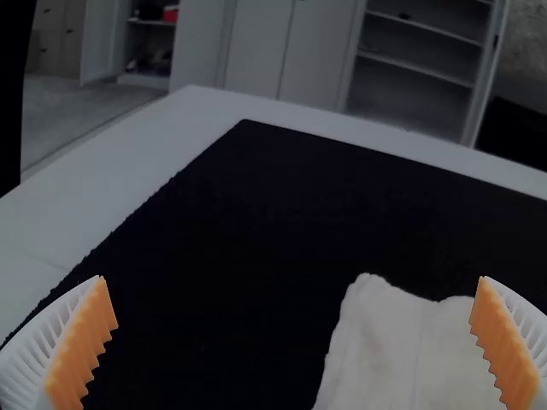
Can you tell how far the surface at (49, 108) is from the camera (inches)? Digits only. 122.8
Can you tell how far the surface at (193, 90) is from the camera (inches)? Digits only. 43.5
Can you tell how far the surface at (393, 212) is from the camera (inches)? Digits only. 25.2
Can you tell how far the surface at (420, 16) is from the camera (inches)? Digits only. 135.8
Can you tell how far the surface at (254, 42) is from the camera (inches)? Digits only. 137.8
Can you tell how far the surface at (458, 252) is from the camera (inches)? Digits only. 22.6
